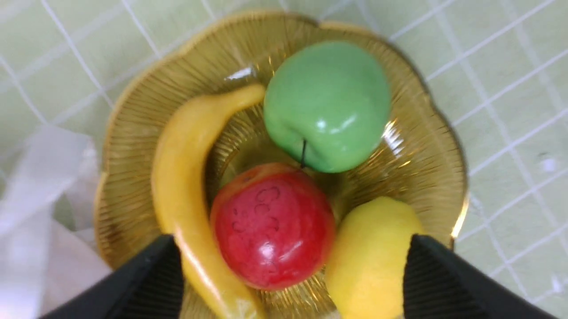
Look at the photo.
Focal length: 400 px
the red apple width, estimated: 72 mm
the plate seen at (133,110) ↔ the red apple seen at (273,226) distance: 120 mm
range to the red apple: 220 mm
